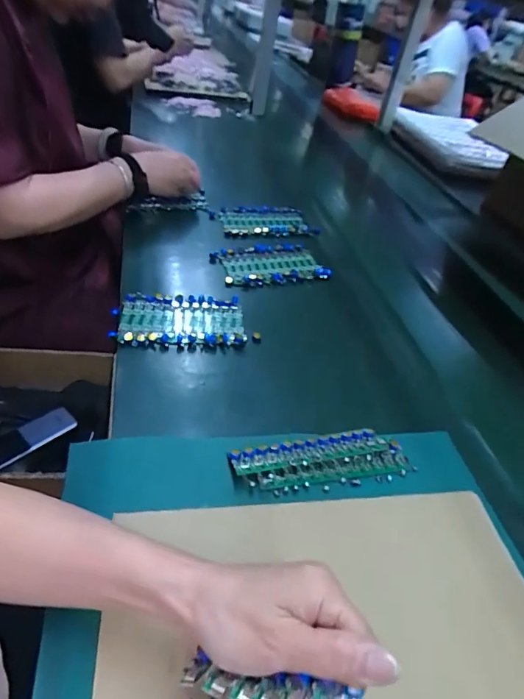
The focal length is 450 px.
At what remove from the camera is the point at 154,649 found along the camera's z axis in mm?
313

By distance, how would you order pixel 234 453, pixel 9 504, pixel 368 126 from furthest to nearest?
1. pixel 368 126
2. pixel 234 453
3. pixel 9 504

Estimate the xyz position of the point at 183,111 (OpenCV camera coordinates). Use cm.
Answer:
(-23.3, -70.8, 132.7)

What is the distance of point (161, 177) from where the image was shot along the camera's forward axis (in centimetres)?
77.8

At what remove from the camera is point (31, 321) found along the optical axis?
0.72 m

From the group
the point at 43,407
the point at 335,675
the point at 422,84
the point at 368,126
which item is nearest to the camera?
the point at 335,675

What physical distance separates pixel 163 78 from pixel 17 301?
1.11m

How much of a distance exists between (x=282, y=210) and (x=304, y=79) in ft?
4.82

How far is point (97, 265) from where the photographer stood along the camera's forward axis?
0.82 meters

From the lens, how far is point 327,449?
0.45 metres

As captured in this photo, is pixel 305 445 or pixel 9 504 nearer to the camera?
pixel 9 504

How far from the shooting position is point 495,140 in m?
1.12

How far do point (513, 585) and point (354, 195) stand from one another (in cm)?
94.8

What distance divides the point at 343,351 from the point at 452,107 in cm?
198.1

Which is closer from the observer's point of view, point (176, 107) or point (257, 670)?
point (257, 670)

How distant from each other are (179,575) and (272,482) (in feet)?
0.57

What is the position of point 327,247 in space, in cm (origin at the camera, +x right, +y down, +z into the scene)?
(12.3, -19.1, 83.6)

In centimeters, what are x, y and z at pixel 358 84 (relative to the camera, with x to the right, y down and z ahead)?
(45.2, -124.8, 209.8)

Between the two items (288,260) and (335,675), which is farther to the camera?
(288,260)

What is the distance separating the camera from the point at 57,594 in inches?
11.50

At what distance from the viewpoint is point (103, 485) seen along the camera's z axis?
0.44 m

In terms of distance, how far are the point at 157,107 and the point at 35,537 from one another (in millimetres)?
1420

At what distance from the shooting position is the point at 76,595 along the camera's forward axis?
288 mm
